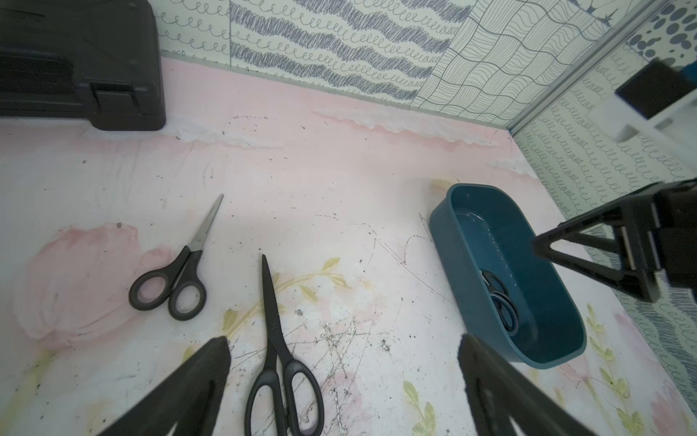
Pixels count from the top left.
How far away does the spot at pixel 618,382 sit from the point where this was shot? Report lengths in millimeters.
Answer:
396 millimeters from the camera.
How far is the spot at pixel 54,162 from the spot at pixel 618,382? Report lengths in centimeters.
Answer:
It's about 82.6 centimeters.
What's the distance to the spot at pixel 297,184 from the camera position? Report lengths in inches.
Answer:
That's 14.3 inches.
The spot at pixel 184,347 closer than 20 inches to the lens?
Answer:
yes
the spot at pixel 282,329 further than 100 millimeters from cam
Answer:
yes
